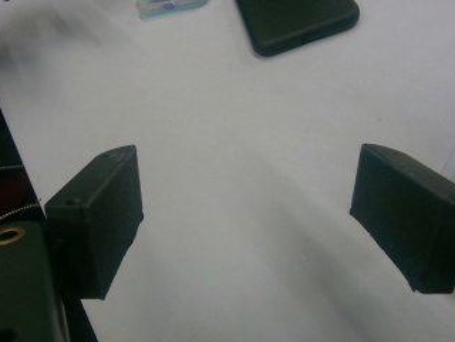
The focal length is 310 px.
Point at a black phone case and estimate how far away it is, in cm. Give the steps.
Location: (285, 23)
Edges: (246, 28), (347, 28)
Size in pixels = 347 - 246 = 101 px
Physical size ≈ 7.3 cm
Depth = focal length * physical size / size in pixels = 310 * 7.3 / 101 = 22.4 cm
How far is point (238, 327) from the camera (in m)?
0.138
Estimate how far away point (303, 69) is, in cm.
20.8
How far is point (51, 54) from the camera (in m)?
0.315
